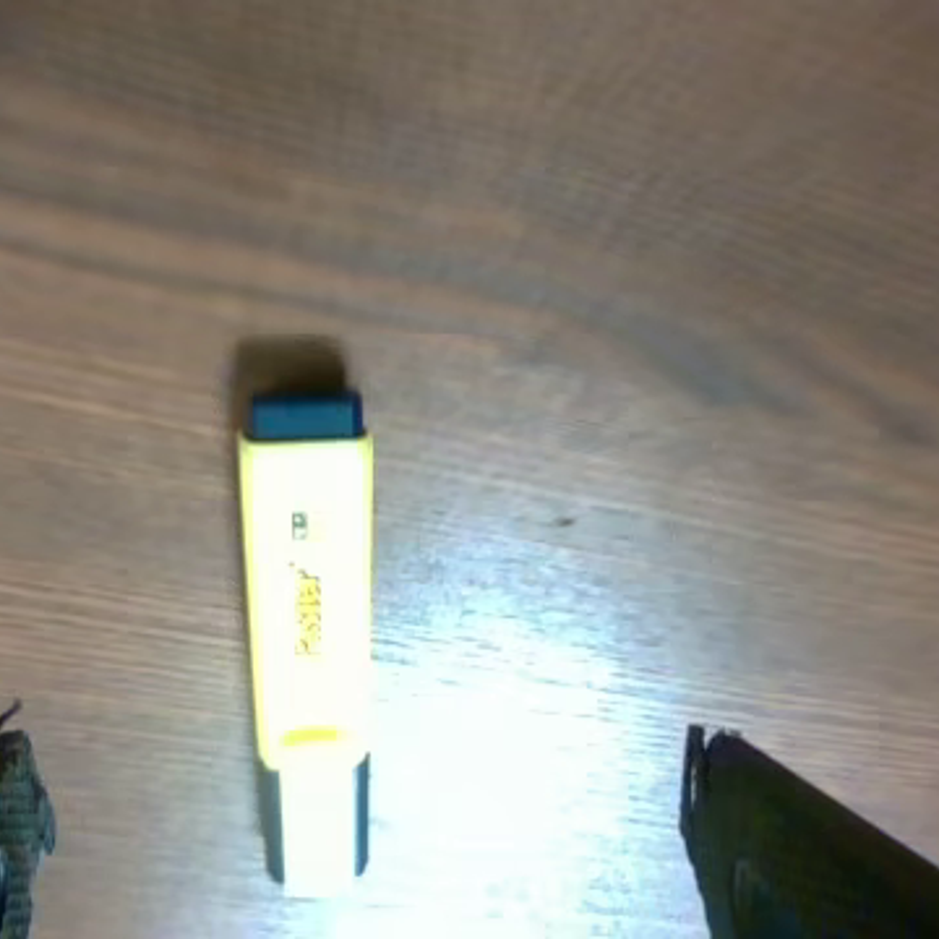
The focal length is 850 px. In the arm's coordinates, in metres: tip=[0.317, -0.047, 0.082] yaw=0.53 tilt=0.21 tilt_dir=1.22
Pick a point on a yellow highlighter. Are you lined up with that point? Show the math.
Yellow highlighter: at (306, 444)
Spot straight below the gripper: (311, 533)
Offset right in the picture ≈ -0.001 m
Offset up in the picture ≈ 0.018 m
Picture right, in the arm's axes = (cos(yaw), sin(yaw)) = (cos(0.53), sin(0.53)) = (0.863, 0.506)
Picture up, in the arm's axes = (-sin(yaw), cos(yaw)) = (-0.506, 0.863)
Move = offset right * picture right + offset up * picture up = -0.001 * (0.863, 0.506) + 0.018 * (-0.506, 0.863) = (-0.010, 0.015) m
New position = tip + move = (0.317, -0.047) + (-0.010, 0.015) = (0.307, -0.032) m
Length of the move = sqrt((-0.010)^2 + 0.015^2) = 0.018 m
Lined up (within 0.02 m)? 0.018 < 0.02, so yes
